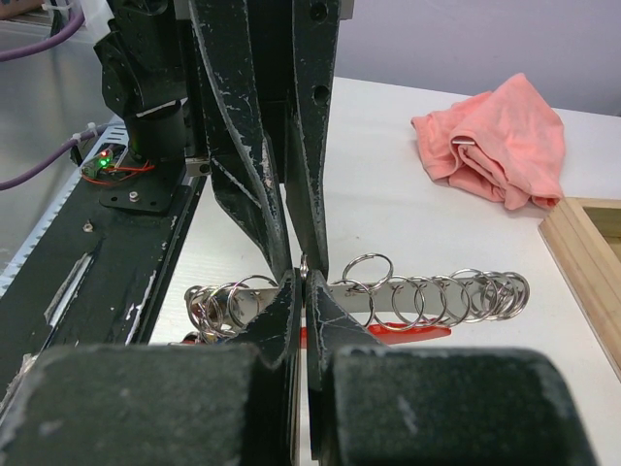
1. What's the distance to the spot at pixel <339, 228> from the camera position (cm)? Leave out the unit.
41
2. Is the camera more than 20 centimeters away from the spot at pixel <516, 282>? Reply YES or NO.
NO
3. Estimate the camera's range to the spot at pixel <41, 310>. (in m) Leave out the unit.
0.30
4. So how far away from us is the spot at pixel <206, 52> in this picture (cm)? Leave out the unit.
14
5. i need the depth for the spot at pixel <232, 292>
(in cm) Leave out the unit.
15
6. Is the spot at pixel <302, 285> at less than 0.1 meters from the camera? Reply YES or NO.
NO
